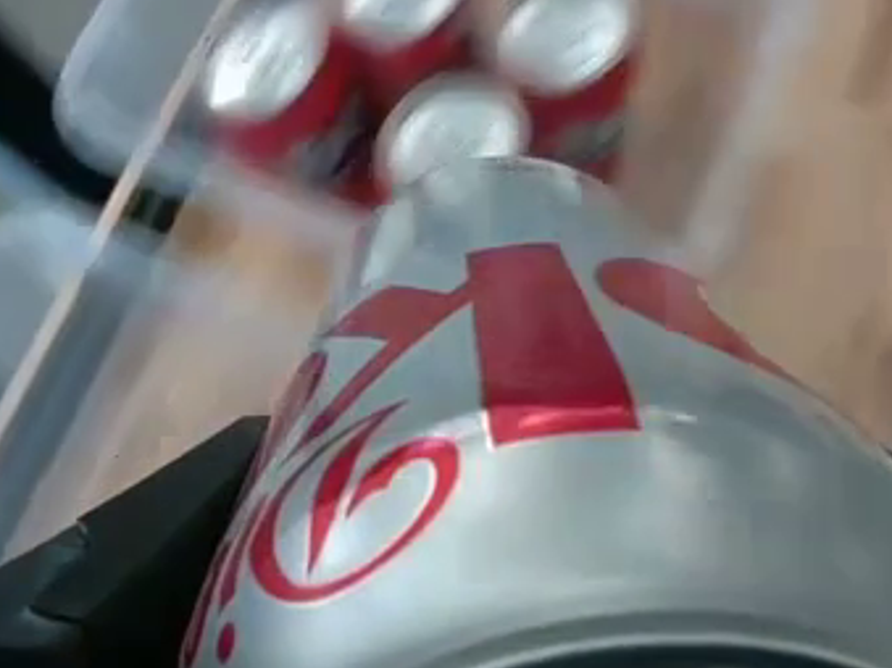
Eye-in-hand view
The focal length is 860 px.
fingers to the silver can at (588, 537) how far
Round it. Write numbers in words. two inches
